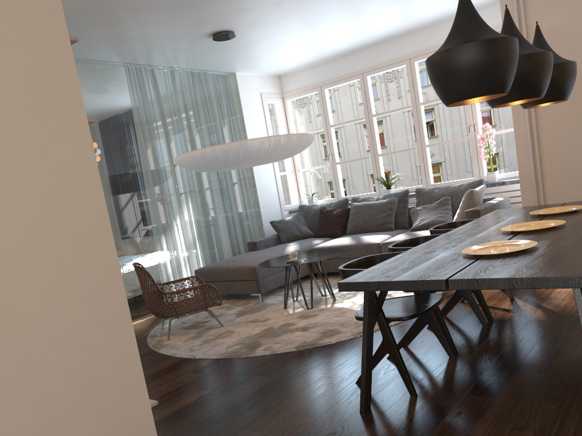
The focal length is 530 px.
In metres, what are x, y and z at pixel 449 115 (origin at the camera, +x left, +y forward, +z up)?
(-17.71, 60.64, 11.37)

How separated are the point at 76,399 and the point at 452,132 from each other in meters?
63.3

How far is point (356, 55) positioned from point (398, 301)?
4990 mm

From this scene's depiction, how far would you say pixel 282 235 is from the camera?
7.08 meters

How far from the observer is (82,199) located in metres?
0.92

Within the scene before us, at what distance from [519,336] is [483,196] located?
258cm

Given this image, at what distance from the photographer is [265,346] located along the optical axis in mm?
3976

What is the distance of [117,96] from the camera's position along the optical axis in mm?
5877

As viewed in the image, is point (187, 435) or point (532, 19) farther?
point (532, 19)

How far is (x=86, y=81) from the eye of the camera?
18.4 ft

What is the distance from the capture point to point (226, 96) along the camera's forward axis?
23.6ft

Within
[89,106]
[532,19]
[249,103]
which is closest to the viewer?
[532,19]

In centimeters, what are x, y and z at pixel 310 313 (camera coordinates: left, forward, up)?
(-18, 477, -86)

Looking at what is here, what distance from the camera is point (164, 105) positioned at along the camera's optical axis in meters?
6.36

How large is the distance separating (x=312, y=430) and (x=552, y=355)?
1.44 m

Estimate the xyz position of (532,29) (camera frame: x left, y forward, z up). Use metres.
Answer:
(-2.25, 5.12, 1.76)

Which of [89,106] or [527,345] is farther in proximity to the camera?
[89,106]

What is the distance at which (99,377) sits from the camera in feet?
2.97

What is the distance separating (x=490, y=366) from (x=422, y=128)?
4.49 m

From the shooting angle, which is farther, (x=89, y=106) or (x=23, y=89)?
(x=89, y=106)

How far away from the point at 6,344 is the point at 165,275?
5424 millimetres

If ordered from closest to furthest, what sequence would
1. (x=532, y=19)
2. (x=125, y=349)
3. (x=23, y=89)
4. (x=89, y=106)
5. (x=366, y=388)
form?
1. (x=23, y=89)
2. (x=125, y=349)
3. (x=366, y=388)
4. (x=532, y=19)
5. (x=89, y=106)

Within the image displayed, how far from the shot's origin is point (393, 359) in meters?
2.74
